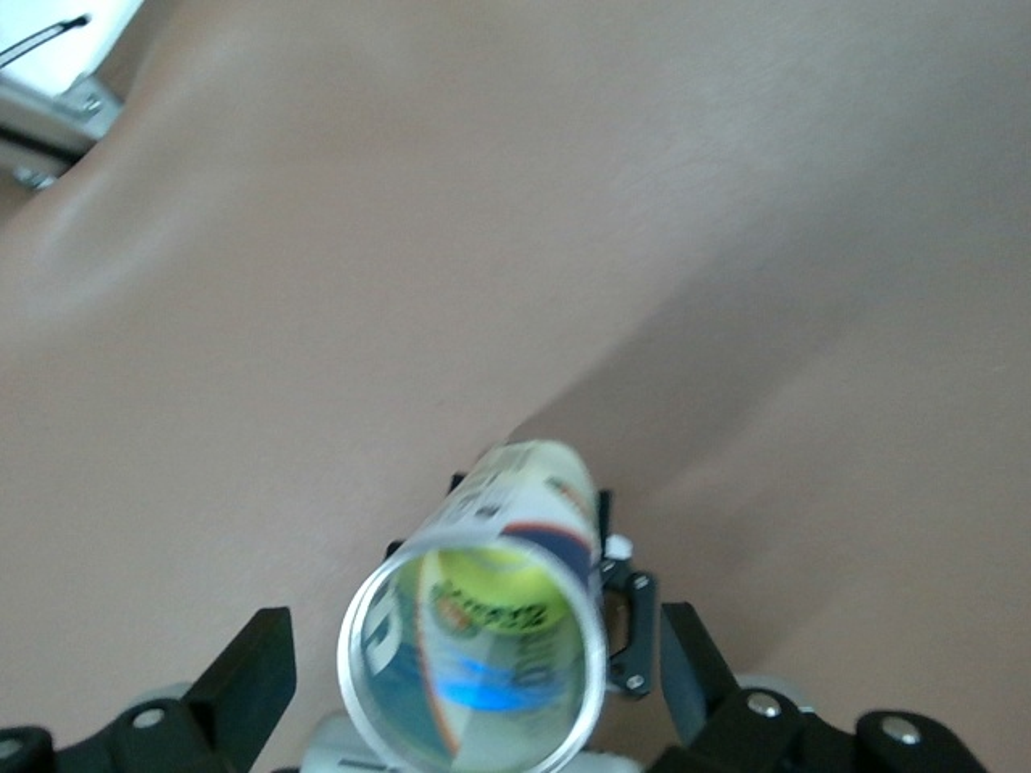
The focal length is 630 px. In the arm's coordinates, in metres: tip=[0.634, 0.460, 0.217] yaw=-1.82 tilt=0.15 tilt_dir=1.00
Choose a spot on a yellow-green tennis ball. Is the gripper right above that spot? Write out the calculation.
Yellow-green tennis ball: pixel (500, 586)
Where the gripper would land: (547, 464)
Gap right in the picture ≈ -0.010 m
Gap up in the picture ≈ -0.029 m
Picture right, in the arm's axes = (cos(yaw), sin(yaw)) = (cos(-1.82), sin(-1.82)) = (-0.247, -0.969)
Picture up, in the arm's axes = (-sin(yaw), cos(yaw)) = (0.969, -0.247)
Move = gap right · picture right + gap up · picture up = -0.010 · (-0.247, -0.969) + (-0.029) · (0.969, -0.247) = (-0.026, 0.017) m
Goal = tip + move = (0.634, 0.460) + (-0.026, 0.017) = (0.608, 0.477) m
Distance to move = √((-0.026)² + 0.017²) = 0.031 m
Lined up (within 0.02 m)? 0.031 ≥ 0.02, so no
